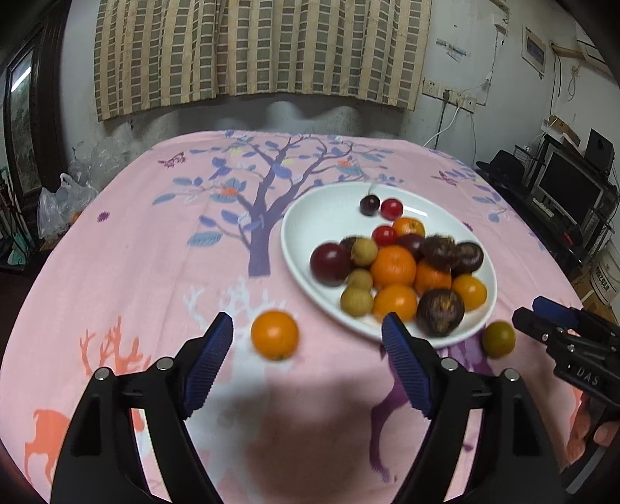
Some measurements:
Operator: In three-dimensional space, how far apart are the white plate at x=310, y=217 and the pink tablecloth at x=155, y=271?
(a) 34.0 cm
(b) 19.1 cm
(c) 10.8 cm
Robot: b
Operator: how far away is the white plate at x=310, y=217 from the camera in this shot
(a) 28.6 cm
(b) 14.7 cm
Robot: a
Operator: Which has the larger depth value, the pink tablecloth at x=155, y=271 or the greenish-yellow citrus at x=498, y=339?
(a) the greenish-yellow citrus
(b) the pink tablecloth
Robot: b
